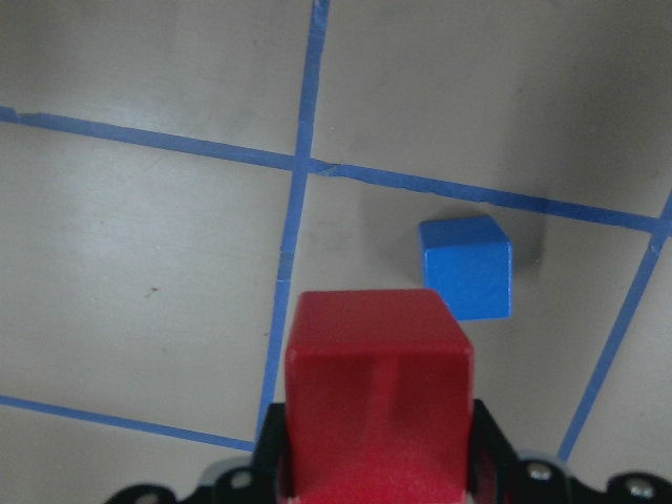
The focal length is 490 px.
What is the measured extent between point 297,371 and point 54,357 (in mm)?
336

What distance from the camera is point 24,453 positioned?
1.393ft

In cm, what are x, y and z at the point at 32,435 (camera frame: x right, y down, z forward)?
(-26.3, 15.7, 41.6)

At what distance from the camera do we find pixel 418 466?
137 mm

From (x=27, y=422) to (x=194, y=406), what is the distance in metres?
0.151

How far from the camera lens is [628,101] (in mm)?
287

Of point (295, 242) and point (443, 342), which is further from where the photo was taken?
point (295, 242)

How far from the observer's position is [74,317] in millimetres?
370

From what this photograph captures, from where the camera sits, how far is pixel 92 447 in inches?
16.38

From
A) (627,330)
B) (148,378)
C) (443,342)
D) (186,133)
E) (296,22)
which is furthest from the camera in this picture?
(148,378)

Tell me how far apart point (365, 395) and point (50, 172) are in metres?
0.297

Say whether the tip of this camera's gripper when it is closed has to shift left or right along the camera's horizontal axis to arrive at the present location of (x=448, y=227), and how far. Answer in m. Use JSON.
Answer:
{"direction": "right", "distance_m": 0.058}

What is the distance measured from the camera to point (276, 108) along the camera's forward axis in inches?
11.97

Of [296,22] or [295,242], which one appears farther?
[295,242]

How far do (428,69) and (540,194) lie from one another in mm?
106

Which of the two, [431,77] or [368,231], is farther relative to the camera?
[368,231]

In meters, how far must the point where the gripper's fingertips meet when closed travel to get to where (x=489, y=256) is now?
0.148

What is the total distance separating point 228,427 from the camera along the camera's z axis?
1.303 ft

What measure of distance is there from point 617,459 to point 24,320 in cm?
47.3

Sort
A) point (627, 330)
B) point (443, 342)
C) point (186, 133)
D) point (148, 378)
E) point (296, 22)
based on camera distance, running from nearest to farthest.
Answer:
point (443, 342) < point (296, 22) < point (186, 133) < point (627, 330) < point (148, 378)

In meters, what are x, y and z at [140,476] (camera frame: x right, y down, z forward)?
(-0.172, 0.195, 0.423)

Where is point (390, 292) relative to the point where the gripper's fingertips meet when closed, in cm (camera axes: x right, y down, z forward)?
(0.7, -4.3, 1.3)

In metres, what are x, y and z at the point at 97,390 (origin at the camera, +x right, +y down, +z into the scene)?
(-0.194, 0.111, 0.393)

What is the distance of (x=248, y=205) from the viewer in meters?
0.328

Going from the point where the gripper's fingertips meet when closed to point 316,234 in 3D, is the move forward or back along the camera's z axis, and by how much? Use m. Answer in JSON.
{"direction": "forward", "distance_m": 0.172}

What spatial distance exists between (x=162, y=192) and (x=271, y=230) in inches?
3.05

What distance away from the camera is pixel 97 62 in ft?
0.991
